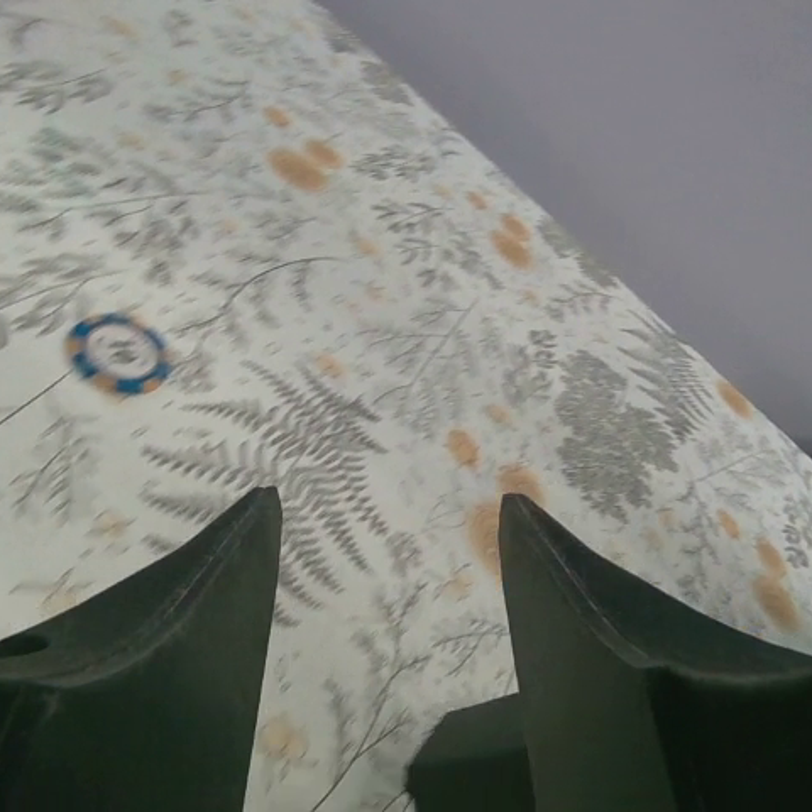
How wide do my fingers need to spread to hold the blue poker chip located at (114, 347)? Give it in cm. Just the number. 3.9
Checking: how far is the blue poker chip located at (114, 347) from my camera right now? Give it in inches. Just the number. 11.4
